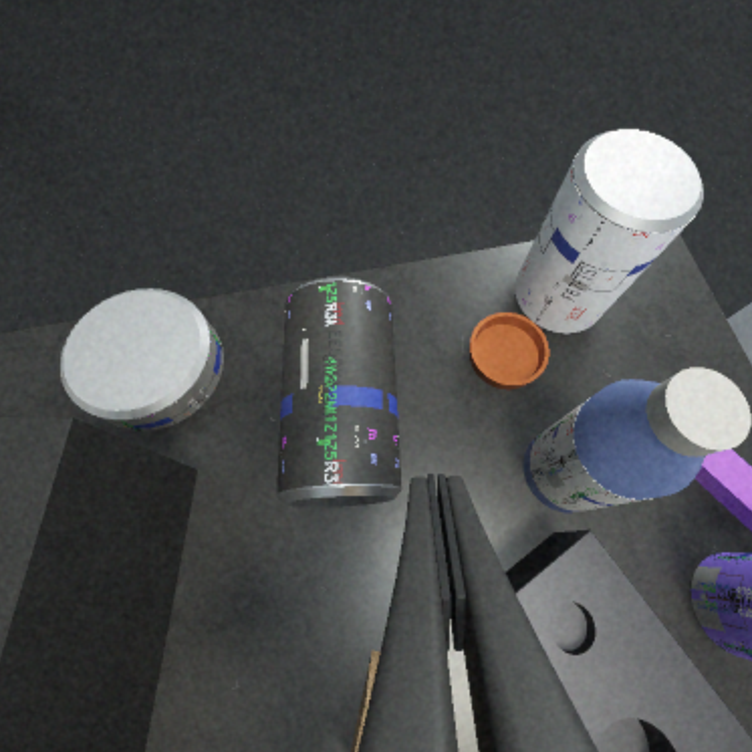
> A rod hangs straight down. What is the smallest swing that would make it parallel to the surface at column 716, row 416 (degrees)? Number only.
90
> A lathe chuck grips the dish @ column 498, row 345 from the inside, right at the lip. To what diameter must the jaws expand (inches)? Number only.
1.9
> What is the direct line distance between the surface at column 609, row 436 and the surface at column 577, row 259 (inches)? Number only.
4.3
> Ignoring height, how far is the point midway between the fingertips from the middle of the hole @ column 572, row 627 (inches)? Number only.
3.4
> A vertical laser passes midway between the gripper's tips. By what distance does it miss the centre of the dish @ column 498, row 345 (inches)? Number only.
5.1
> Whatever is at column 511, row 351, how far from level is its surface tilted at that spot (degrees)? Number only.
0
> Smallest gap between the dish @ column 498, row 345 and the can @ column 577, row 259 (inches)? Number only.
0.2
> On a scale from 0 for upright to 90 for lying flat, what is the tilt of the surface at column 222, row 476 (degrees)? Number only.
90
